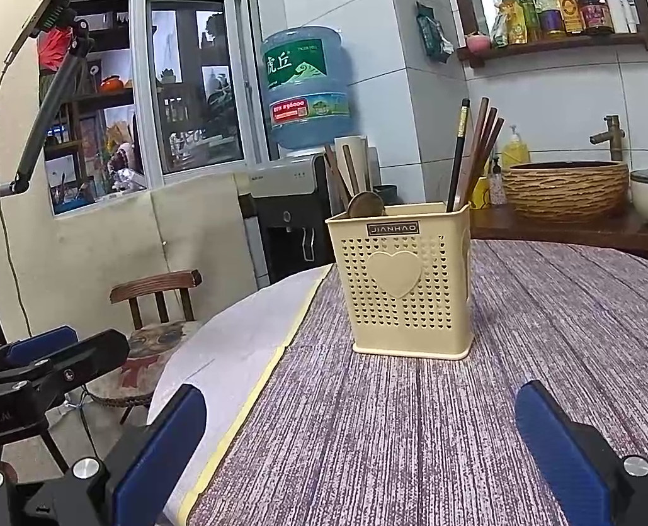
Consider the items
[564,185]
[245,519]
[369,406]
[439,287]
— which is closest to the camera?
[245,519]

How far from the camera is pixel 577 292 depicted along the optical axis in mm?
460

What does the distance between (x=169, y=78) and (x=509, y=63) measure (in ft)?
3.859

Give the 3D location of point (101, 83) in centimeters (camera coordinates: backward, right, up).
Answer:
(-105.5, -76.6, 60.7)

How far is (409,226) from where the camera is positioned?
35.6cm

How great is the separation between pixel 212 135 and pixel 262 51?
33.4 cm

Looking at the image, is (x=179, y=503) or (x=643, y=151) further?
(x=643, y=151)

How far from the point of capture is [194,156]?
47.41 inches

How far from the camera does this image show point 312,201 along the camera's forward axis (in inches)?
41.99

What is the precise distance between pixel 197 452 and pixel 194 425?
0.241 m

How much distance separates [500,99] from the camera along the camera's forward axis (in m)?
1.211

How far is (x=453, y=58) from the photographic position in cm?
121.2

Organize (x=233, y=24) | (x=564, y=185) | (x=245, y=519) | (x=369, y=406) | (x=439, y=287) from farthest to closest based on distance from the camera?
(x=233, y=24) → (x=564, y=185) → (x=439, y=287) → (x=369, y=406) → (x=245, y=519)

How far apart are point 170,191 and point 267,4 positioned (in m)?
0.824

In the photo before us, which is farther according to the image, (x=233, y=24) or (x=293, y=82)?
(x=233, y=24)

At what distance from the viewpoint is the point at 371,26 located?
1060 millimetres

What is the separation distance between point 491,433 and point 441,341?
0.436 feet

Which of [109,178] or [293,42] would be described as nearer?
[293,42]

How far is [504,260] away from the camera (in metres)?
0.652

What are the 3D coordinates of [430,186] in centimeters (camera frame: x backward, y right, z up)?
(-114.4, 32.4, 23.7)

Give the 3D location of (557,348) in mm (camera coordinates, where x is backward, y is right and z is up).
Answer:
(-346, 243, -89)

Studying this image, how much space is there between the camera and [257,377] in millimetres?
415

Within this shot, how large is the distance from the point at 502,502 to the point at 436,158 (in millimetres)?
1112
